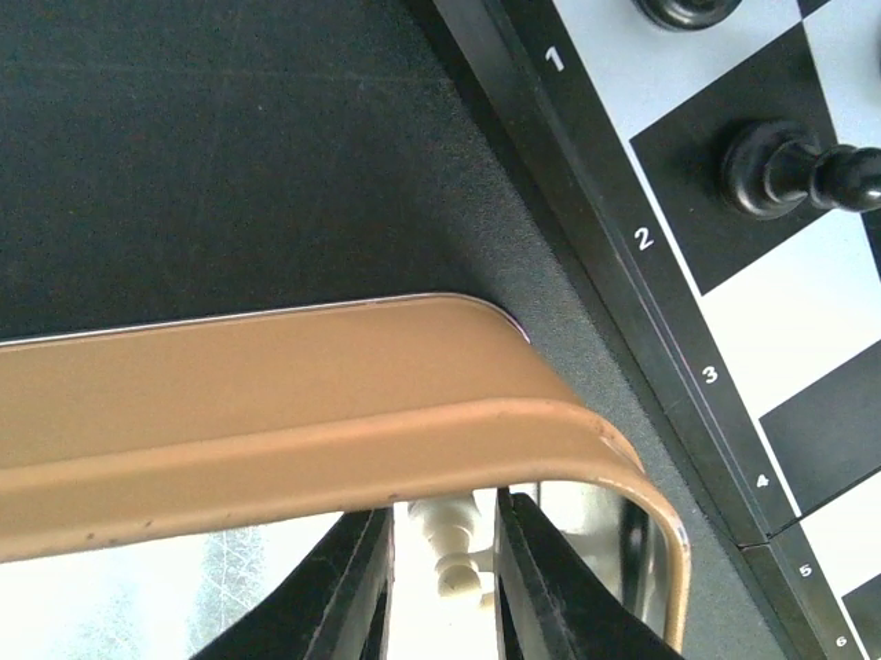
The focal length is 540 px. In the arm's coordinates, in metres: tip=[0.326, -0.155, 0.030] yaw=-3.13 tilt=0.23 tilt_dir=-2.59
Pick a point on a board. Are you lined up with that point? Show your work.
Board: at (748, 316)
Going straight down, the gripper lands at: (438, 498)
Error right in the picture ≈ 0.058 m
Error up in the picture ≈ 0.033 m
Picture right, in the arm's axes = (cos(yaw), sin(yaw)) = (cos(-3.13), sin(-3.13)) = (-1.000, -0.012)
Picture up, in the arm's axes = (-sin(yaw), cos(yaw)) = (0.012, -1.000)
Move = error right × picture right + error up × picture up = 0.058 × (-1.000, -0.012) + 0.033 × (0.012, -1.000) = (-0.058, -0.034) m
Goal = tip + move = (0.326, -0.155) + (-0.058, -0.034) = (0.268, -0.189) m
Length of the move = √((-0.058)² + (-0.034)²) = 0.067 m
Lined up (within 0.02 m)? 0.067 ≥ 0.02, so no
